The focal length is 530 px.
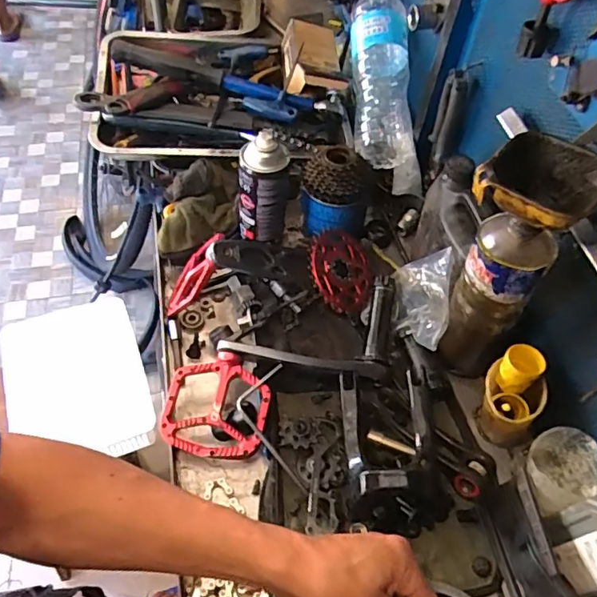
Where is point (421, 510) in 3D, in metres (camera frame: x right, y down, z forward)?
(0.125, 0.216, 0.550)

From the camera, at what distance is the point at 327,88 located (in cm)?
84.2

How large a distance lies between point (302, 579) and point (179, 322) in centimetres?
39.1

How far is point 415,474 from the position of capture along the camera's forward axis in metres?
0.538

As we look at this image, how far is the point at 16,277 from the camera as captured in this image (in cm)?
183.3

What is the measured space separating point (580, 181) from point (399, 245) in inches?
14.30

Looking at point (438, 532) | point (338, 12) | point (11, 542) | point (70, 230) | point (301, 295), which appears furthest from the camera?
point (70, 230)

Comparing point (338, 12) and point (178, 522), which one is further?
point (338, 12)

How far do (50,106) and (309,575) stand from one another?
2.494m

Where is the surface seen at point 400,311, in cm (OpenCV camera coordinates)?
(13.4, 1.7, 70.2)

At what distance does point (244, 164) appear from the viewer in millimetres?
682

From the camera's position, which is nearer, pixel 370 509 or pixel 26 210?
pixel 370 509

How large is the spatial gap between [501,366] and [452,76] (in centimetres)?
37.2

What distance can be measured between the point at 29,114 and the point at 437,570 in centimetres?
247.8

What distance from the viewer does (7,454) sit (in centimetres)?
37.7

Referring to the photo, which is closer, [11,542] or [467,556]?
[11,542]

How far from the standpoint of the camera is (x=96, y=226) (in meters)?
1.902

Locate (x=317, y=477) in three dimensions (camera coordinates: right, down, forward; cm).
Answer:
(2.1, 19.4, 58.5)

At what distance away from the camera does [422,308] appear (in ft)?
2.190

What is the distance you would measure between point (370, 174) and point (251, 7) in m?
0.749

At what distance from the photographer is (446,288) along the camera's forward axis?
623mm

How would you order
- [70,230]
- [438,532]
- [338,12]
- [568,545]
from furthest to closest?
1. [70,230]
2. [338,12]
3. [438,532]
4. [568,545]

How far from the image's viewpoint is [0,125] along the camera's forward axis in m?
2.259
